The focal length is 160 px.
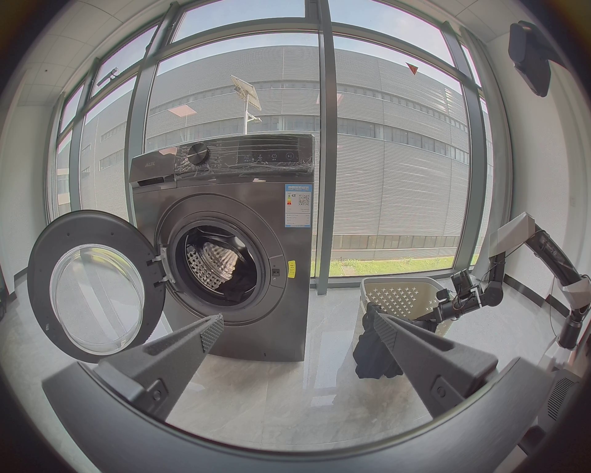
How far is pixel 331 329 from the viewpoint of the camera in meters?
0.785

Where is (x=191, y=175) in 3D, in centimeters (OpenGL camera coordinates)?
(-27.5, 16.2, -36.5)

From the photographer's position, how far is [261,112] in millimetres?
853

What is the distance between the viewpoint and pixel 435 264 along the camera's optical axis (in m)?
1.199

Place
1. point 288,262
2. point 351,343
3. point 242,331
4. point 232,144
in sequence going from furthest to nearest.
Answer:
point 351,343, point 242,331, point 288,262, point 232,144

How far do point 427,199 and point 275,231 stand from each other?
1.262 meters

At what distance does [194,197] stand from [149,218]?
7.85 inches

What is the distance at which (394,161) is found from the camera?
92.6cm

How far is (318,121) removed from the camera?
87.5 centimetres

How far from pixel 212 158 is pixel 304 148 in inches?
9.26

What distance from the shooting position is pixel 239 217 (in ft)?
1.349

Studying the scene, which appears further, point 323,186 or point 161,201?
point 323,186

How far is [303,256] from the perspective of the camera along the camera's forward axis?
439mm

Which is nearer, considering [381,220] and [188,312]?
[188,312]

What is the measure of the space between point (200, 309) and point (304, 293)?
388 millimetres

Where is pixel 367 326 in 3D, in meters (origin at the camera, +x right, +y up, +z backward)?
(0.232, -0.291, -0.449)

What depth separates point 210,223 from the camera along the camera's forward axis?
1.359 ft
